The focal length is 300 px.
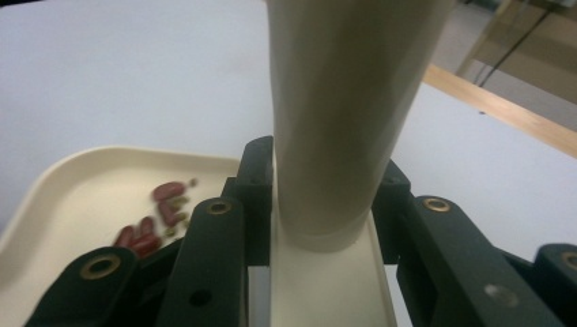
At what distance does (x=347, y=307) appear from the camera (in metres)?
0.068

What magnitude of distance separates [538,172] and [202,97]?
0.930 feet

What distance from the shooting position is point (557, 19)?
979mm

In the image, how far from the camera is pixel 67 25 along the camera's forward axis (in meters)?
0.276

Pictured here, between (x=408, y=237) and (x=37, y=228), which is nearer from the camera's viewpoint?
(x=408, y=237)

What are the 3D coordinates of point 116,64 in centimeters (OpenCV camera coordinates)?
(-14.4, -8.2, 24.6)

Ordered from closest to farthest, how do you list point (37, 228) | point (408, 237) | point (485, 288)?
point (485, 288), point (408, 237), point (37, 228)

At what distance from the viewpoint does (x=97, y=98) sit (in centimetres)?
21.5

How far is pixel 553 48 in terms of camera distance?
102.5 centimetres

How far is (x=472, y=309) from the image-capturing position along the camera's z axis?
1.85 inches

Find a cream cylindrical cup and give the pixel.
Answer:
(340, 102)

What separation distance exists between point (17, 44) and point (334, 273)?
0.317 metres

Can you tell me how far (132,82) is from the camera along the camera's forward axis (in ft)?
0.769

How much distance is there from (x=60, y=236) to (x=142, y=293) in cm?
11.8

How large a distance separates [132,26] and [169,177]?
0.202m

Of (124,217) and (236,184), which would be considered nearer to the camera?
(236,184)

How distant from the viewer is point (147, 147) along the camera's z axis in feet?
0.576

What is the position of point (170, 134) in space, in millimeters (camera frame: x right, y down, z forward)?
(-81, -20, 204)
